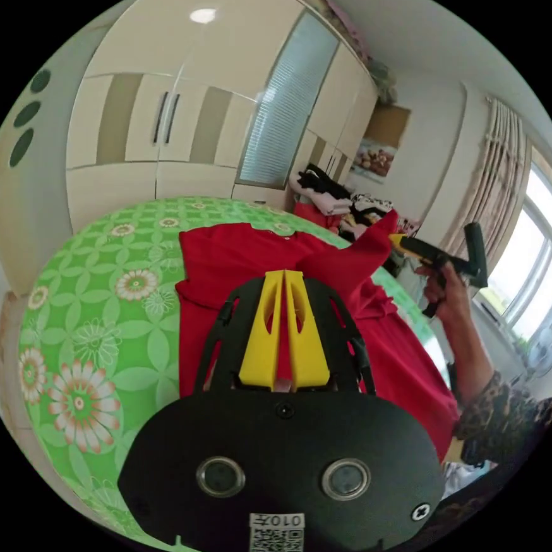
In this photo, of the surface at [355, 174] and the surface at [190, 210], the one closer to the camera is the surface at [190, 210].
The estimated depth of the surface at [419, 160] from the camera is 142.3cm.
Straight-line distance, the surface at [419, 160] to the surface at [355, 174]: 87.6cm.
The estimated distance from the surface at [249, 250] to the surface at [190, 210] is 33.5cm.
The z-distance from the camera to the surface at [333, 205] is 123.9cm.
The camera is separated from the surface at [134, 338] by 20.8cm.
